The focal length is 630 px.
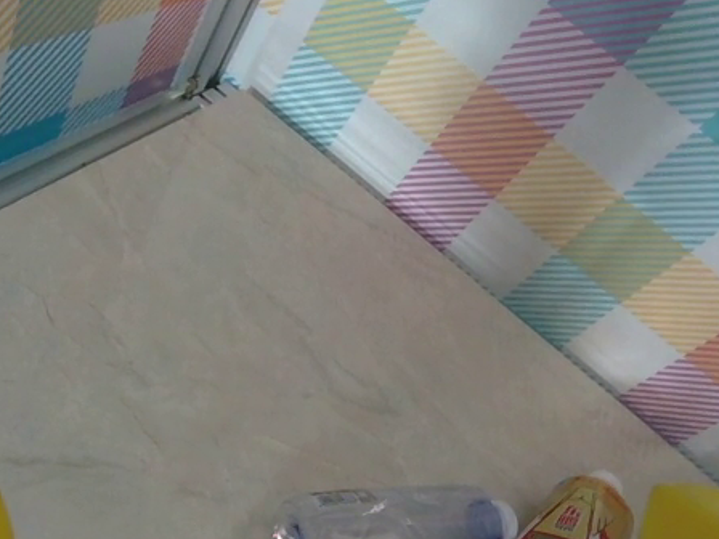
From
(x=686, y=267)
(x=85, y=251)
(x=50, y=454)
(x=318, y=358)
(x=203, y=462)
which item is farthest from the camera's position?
(x=686, y=267)

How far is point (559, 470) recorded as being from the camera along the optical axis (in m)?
0.58

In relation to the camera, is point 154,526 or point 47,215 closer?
point 154,526

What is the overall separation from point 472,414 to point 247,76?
1.440 feet

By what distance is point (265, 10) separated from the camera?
2.181 feet

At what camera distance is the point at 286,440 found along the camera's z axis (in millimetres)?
441

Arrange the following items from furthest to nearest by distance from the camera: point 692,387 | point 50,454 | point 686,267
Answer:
point 692,387
point 686,267
point 50,454

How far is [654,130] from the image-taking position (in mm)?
590

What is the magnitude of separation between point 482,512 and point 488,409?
15.4 centimetres

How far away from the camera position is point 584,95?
596mm

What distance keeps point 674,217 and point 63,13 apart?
56.2 centimetres

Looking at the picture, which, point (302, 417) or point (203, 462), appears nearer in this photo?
point (203, 462)

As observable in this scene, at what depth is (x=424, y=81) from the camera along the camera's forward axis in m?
0.64

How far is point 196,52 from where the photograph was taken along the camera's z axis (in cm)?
68.3

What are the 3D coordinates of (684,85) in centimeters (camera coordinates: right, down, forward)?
(28.1, -15.9, 56.5)

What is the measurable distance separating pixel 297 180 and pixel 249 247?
12.9 centimetres

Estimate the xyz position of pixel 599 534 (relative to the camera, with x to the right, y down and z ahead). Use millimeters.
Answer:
(169, 188, 450)

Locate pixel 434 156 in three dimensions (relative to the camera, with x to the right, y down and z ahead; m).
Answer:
(0.078, -0.119, 0.676)

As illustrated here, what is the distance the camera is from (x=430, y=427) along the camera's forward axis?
20.74 inches

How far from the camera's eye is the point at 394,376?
1.777 feet

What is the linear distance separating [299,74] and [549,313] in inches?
15.03

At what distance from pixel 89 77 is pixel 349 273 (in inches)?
11.43

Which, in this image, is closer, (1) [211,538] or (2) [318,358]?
(1) [211,538]
